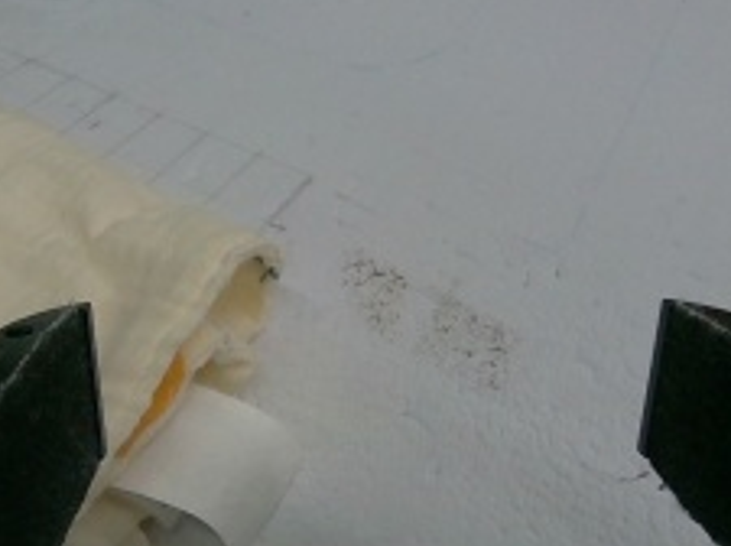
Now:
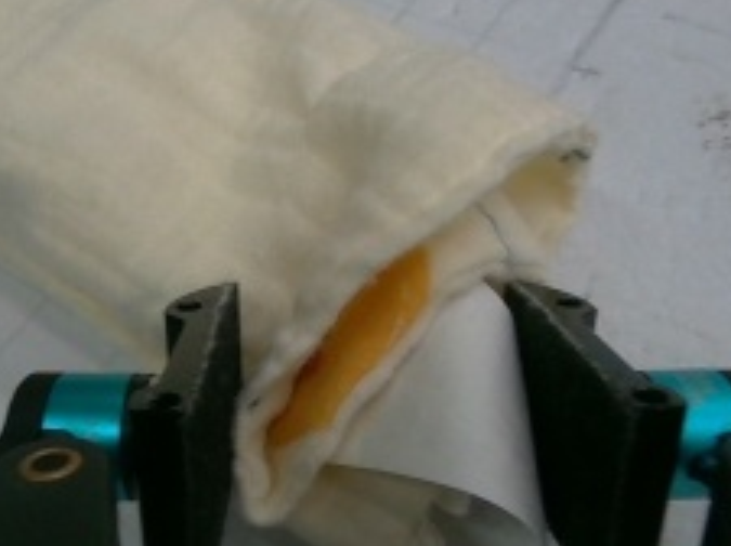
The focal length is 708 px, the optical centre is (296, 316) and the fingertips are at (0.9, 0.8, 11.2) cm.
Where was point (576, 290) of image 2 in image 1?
[249, 372]
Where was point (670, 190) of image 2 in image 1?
[317, 311]
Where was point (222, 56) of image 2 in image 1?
[26, 196]
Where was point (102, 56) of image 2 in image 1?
out of view
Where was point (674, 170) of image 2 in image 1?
[321, 298]
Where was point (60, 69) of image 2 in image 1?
out of view
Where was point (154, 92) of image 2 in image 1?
out of view
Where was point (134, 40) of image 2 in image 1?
out of view
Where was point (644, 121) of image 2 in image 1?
[309, 264]
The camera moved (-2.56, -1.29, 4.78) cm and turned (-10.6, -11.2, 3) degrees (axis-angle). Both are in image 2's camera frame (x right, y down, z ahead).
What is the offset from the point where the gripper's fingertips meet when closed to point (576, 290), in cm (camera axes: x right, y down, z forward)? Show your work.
Same point in image 1: (249, 372)
Lens distortion: small
Corrected for the turn = (249, 372) rotated by (10.6, 11.2, -3) degrees = (388, 239)
Shift in x = 388 - 576 = -188 px
Pixels from centre = 388 - 296 = 92 px
Depth = (focal length × move right - pixels from centre × move ahead) / shift = (708 × (-2.56) - 92 × 4.78) / (-188) = (-1812.48 - 439.76) / (-188) = -2252.24 / (-188) = 12.0 cm
Right of the camera = (x - centre x) × depth / focal length = (576 - 296) × 12.0 / 708 = 4.7 cm
Down from the camera = (y - centre y) × depth / focal length = (290 - 316) × 12.0 / 708 = -0.4 cm
From the fingertips = (right, down, depth) - fingertips = (4.7, -0.4, 12.0) - (0.9, 0.8, 11.2) = (3.8, -1.2, 0.8) cm
Between the fingers? maybe
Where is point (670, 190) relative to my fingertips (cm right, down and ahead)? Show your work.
Same point in image 1: (317, 311)
Lens distortion: small
Corrected for the turn = (317, 311) rotated by (10.6, 11.2, -3) degrees = (456, 171)
Shift in x = 456 - 670 = -214 px
Pixels from centre = 456 - 296 = 160 px
Depth = (focal length × move right - pixels from centre × move ahead) / shift = (708 × (-2.56) - 160 × 4.78) / (-214) = (-1812.48 - 764.8) / (-214) = -2577.28 / (-214) = 12.0 cm
Right of the camera = (x - centre x) × depth / focal length = (670 - 296) × 12.0 / 708 = 6.3 cm
Down from the camera = (y - centre y) × depth / focal length = (190 - 316) × 12.0 / 708 = -2.1 cm
From the fingertips = (right, down, depth) - fingertips = (6.3, -2.1, 12.0) - (0.9, 0.8, 11.2) = (5.4, -2.9, 0.8) cm
Between the fingers? no
